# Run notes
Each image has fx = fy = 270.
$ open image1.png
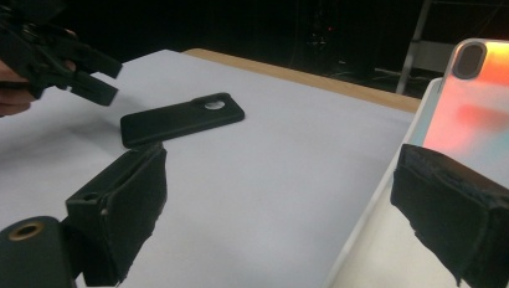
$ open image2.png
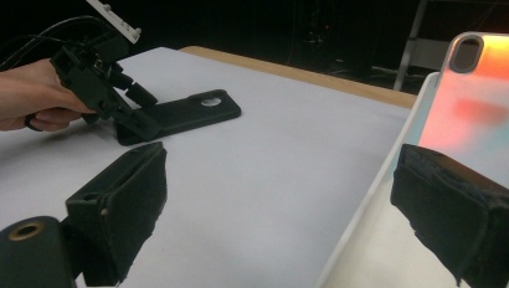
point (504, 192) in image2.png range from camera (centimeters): 6.3
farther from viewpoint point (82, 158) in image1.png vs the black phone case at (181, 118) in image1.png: black phone case at (181, 118) in image1.png
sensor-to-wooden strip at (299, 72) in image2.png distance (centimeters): 55.3
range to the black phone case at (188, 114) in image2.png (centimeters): 36.8
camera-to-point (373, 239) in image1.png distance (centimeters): 22.0
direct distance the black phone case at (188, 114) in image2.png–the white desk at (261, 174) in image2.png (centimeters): 14.7
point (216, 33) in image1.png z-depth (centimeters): 159.2
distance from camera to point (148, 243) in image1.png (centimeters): 22.6
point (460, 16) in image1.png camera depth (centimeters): 148.0
